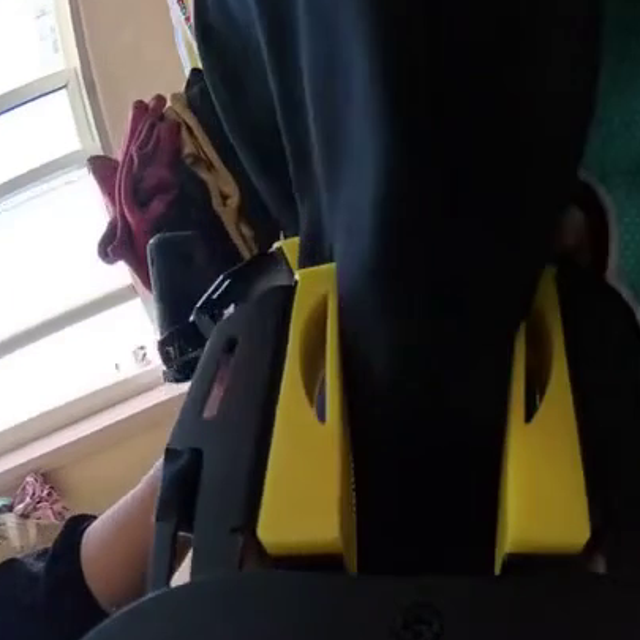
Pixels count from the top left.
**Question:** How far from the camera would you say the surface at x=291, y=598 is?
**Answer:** 0.051 m.

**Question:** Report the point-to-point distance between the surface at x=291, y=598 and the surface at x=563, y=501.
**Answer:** 0.044 m.

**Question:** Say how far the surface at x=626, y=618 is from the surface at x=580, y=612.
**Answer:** 0.006 m.

